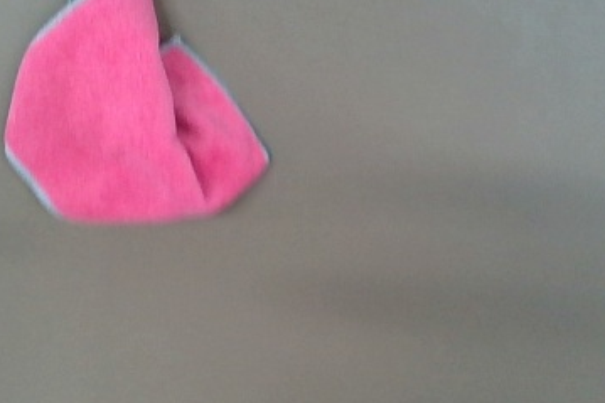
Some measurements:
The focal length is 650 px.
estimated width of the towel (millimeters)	161
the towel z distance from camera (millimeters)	463
